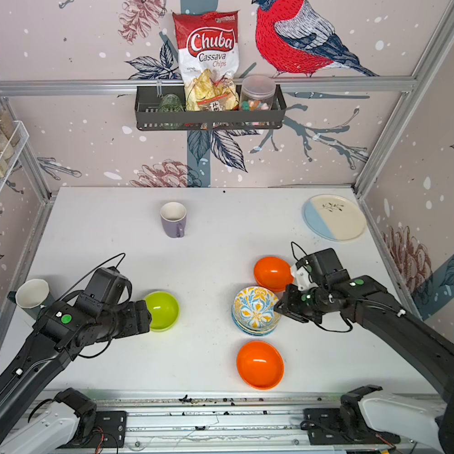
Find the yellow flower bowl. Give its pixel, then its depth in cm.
(254, 331), 81.7 cm
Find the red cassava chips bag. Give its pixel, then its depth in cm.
(208, 43), 80.4 cm
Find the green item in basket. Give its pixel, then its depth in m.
(166, 105), 0.934 m
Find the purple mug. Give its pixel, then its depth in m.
(173, 219), 1.023 m
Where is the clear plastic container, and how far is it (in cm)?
(258, 90), 83.0 cm
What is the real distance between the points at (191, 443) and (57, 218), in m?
0.827
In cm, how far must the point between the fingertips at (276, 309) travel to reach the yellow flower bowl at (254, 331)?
8.1
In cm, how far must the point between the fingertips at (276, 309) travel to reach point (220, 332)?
16.7
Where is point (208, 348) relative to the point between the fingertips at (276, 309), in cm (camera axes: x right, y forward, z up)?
-17.2, 2.9, -10.9
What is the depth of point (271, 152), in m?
1.190
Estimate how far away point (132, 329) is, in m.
0.667
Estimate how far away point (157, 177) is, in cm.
123.8
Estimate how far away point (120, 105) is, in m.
1.029
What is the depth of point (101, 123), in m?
1.070
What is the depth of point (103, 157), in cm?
117.4
